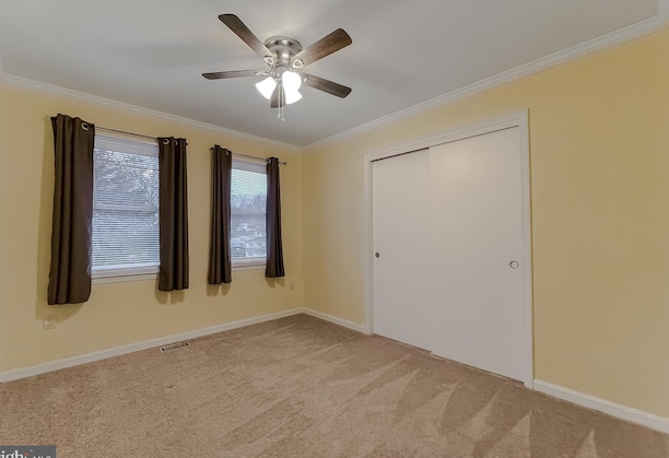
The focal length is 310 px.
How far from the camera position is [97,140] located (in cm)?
290

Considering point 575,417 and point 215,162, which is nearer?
point 575,417

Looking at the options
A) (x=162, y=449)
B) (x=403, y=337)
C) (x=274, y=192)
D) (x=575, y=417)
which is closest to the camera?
(x=162, y=449)

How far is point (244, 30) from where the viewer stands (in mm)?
1579

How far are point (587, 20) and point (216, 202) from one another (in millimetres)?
3496

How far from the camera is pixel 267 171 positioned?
13.6 ft

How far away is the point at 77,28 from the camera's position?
1.90 meters

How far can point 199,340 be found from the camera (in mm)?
3363

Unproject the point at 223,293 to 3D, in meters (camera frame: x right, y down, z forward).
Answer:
(-1.37, 0.80, 3.74)

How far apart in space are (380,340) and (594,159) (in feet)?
8.19

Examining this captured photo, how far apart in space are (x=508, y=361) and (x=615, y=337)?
2.44ft

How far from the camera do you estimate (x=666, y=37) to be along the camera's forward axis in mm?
1924

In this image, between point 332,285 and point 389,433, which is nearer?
point 389,433

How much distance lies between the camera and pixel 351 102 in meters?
3.03

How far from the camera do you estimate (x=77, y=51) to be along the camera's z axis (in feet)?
7.03

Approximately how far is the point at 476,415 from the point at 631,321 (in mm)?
1158

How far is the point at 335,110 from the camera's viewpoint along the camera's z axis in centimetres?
323

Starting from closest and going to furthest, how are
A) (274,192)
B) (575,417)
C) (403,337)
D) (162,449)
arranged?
1. (162,449)
2. (575,417)
3. (403,337)
4. (274,192)

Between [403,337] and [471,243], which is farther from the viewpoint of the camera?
[403,337]

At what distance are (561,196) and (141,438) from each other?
3.19 meters

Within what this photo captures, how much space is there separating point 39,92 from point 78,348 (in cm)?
229

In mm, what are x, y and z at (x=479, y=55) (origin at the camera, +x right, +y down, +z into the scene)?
(1055, -1270, 2275)

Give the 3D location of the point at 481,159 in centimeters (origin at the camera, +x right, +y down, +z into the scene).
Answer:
(129, -61, 272)
